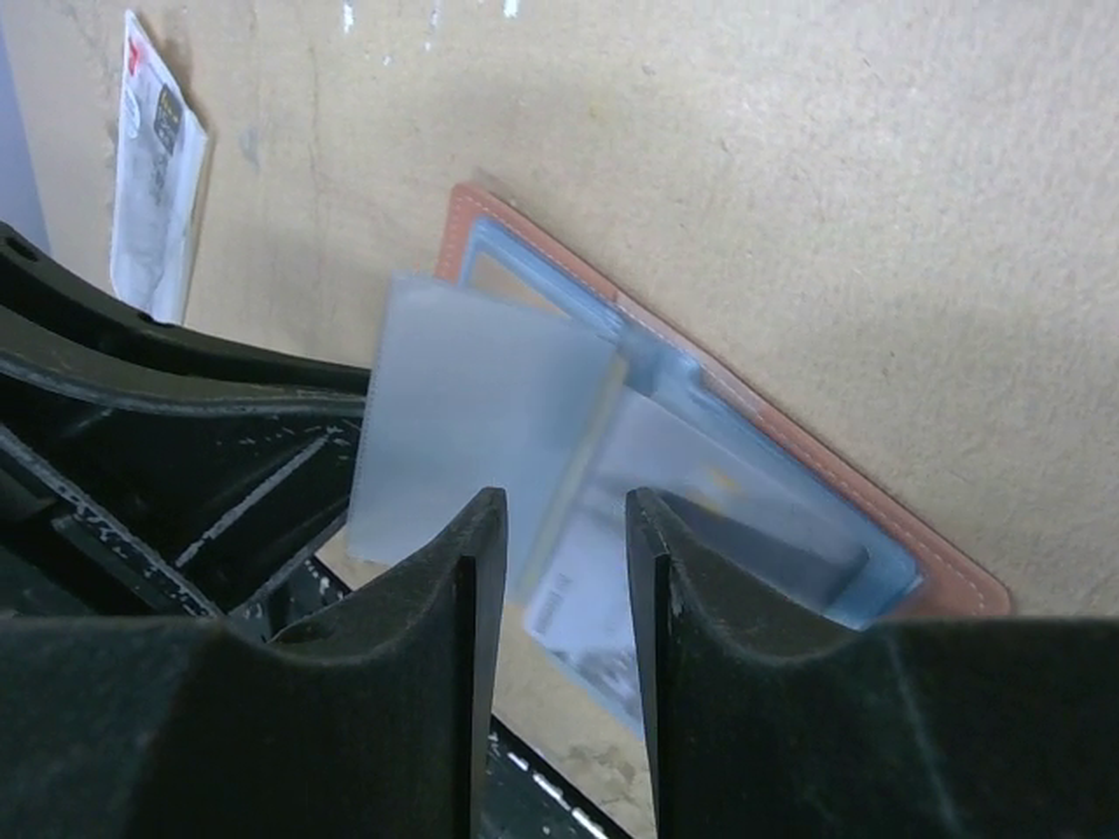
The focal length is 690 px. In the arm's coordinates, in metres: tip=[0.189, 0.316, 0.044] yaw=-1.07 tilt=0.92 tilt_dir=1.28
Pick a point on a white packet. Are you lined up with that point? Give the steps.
White packet: at (161, 138)
Where the gripper would land if it went straight down: (620, 478)
Gap right in the picture ≈ -0.262 m
Gap up in the picture ≈ 0.097 m
Picture right, in the arm's axes = (cos(yaw), sin(yaw)) = (cos(-1.07), sin(-1.07)) = (0.480, -0.877)
Picture up, in the arm's axes = (-sin(yaw), cos(yaw)) = (0.877, 0.480)
Move = gap right · picture right + gap up · picture up = -0.262 · (0.480, -0.877) + 0.097 · (0.877, 0.480) = (-0.041, 0.276) m
Target = tip + move = (0.189, 0.316) + (-0.041, 0.276) = (0.148, 0.592) m
Length of the move = √((-0.041)² + 0.276²) = 0.279 m
Lined up (within 0.02 m)? 0.279 ≥ 0.02, so no
